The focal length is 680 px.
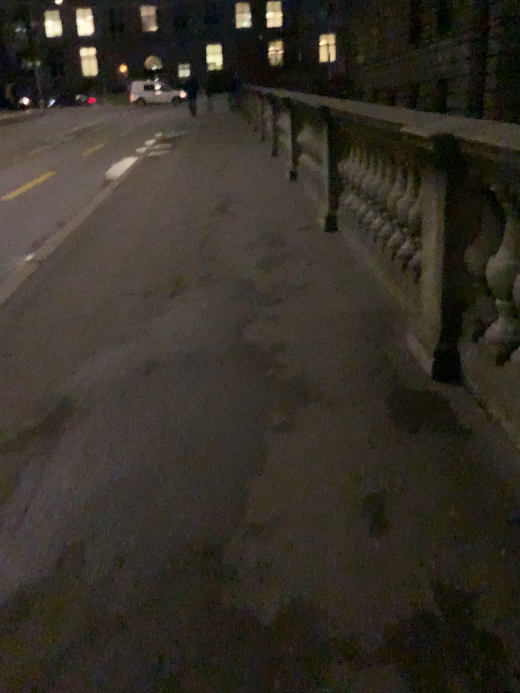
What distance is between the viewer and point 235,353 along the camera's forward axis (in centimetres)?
347

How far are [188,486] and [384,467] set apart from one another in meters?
0.69

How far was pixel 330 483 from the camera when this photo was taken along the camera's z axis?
2.32 meters

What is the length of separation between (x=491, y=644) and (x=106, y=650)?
938mm

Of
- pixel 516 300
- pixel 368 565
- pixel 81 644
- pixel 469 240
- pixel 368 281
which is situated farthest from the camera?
pixel 368 281

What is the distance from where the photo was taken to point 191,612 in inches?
71.5

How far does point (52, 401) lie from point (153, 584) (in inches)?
56.2

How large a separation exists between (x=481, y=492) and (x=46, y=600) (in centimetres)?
135

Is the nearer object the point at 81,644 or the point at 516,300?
the point at 81,644

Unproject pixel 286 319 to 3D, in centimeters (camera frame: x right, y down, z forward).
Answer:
(15, -16, 388)

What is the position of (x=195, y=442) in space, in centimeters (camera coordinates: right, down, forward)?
(-25, 37, 266)

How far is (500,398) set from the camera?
246 centimetres

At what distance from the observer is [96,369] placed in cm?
343

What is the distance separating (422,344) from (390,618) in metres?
1.67

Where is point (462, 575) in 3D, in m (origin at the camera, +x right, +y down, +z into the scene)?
(0.55, 0.62, 1.85)

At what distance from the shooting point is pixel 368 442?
8.38ft

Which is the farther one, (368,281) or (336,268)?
(336,268)

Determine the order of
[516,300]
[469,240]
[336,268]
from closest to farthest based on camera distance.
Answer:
[516,300] → [469,240] → [336,268]

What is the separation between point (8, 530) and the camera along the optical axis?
2.23 metres

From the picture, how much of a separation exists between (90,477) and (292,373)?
111 cm

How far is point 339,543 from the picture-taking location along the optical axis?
6.66 ft

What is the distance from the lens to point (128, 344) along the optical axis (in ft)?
12.2

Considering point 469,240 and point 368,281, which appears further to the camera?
point 368,281
